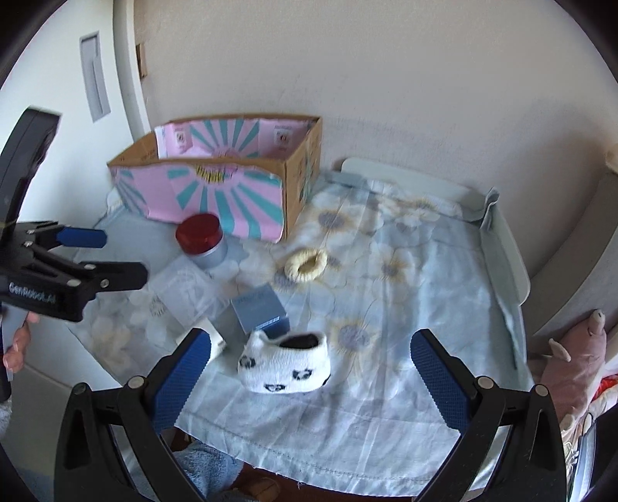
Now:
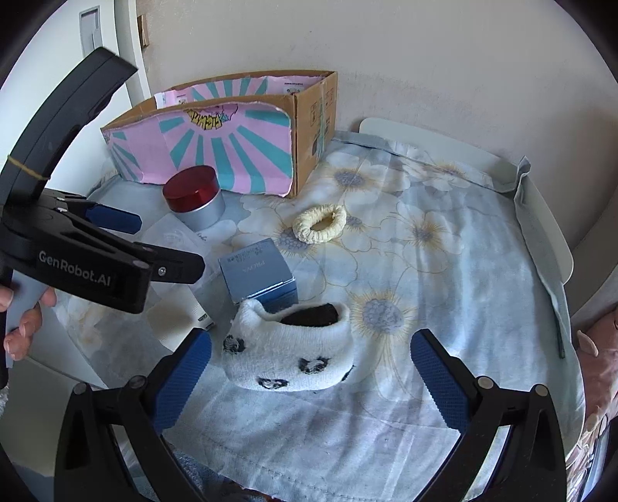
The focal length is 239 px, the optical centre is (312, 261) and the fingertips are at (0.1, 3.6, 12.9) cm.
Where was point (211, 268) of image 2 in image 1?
[221, 303]
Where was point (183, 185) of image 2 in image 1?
[193, 232]
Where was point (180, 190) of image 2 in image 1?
[192, 238]
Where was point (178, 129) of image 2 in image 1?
[184, 178]
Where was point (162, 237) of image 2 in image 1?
[176, 274]
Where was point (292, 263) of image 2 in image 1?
[285, 298]
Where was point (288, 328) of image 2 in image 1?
[284, 349]
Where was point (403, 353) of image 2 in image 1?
[369, 365]
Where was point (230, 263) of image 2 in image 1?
[240, 304]
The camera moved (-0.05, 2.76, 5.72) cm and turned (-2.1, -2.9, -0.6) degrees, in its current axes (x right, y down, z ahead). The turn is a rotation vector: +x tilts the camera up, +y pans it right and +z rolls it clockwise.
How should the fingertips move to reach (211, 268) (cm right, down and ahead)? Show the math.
Same point in image 1: (221, 303)
Lens distortion: small
With the camera's turn undone = (221, 303) rotated by (2.1, 2.9, 0.6) degrees = (235, 292)
Disparity in x = 235 − 211 = 24 px
Pixels from centre = 235 − 312 = -77 px
Depth = (focal length × move right − pixels from centre × move ahead) / disparity = (239 × (-0.05) − (-77) × 5.72) / 24 = (-11.95 − (-440.44)) / 24 = 428.49 / 24 = 17.9 cm
Right of the camera ≈ -8.1 cm
Down from the camera ≈ 0.6 cm
From the fingertips = (right, down, depth) − fingertips = (-8.1, 0.6, 17.9) − (0.1, 3.6, 12.9) = (-8.2, -3.0, 5.0) cm
Would closing now pinch that exact spot? no
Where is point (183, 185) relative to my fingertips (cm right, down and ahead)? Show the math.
Same point in image 1: (193, 232)
Lens distortion: too large to triangulate
Depth by eye ≈ 19.0 cm
Right of the camera ≈ -12.0 cm
Down from the camera ≈ -7.0 cm
From the fingertips = (right, down, depth) − fingertips = (-12.0, -7.0, 19.0) − (0.1, 3.6, 12.9) = (-12.1, -10.6, 6.1) cm
Would closing now pinch that exact spot? no
